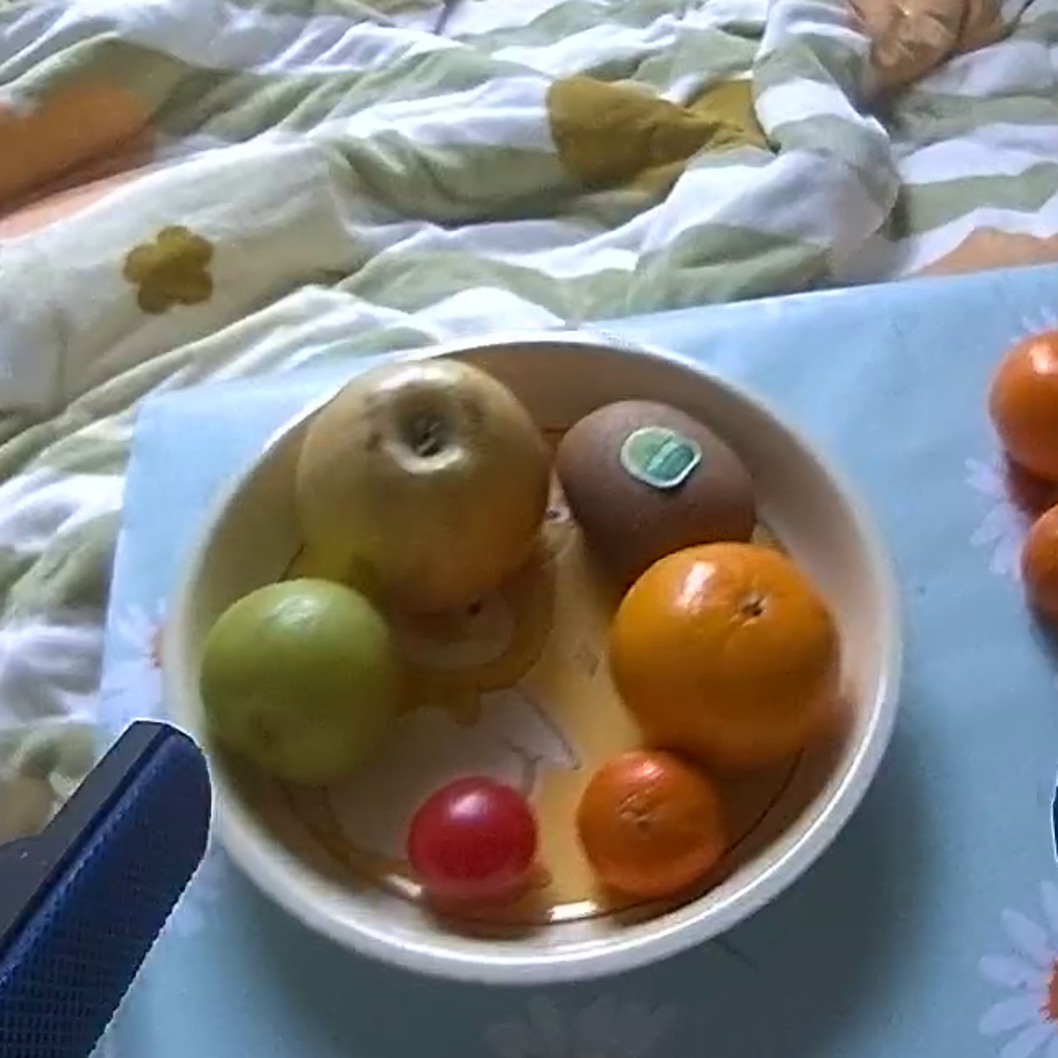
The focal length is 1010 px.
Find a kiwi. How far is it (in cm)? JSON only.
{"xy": [647, 475], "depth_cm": 27.9}
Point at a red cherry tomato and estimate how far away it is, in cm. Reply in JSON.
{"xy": [475, 831], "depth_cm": 22.3}
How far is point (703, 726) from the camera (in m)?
0.232
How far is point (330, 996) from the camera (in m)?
0.222
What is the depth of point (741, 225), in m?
0.608
